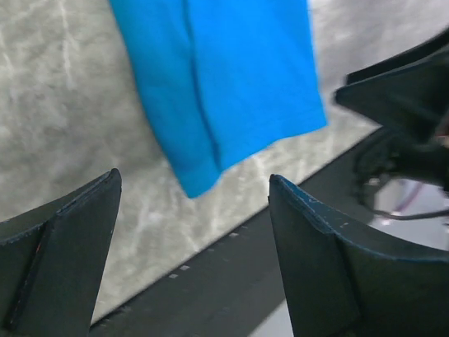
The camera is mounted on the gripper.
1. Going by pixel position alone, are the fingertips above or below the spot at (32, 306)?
The fingertips appear above the spot at (32, 306) in the image.
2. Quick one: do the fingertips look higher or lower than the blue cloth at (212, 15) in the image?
The fingertips are lower in the image.
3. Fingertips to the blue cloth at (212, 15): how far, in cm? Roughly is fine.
I estimate 13 cm.
